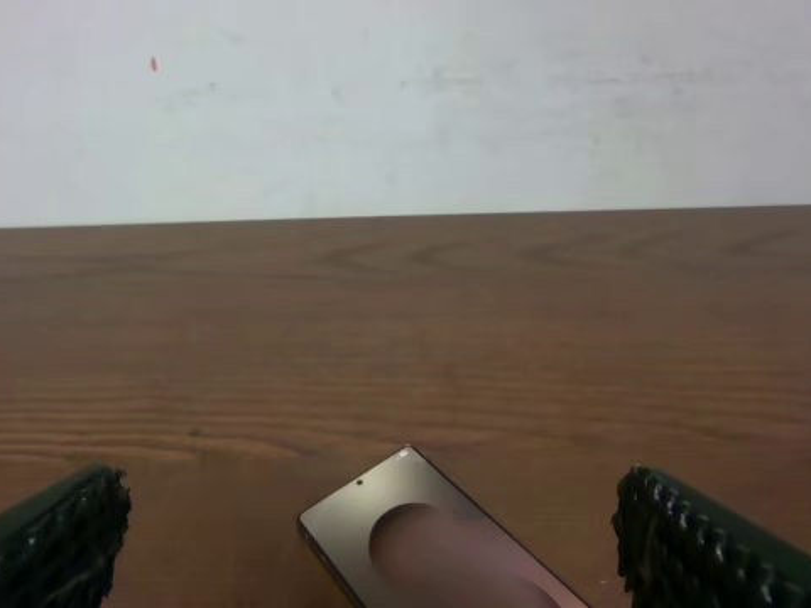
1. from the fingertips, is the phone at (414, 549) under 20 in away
yep
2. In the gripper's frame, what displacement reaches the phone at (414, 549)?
right: 0.7 in; down: 5.7 in; forward: 4.3 in
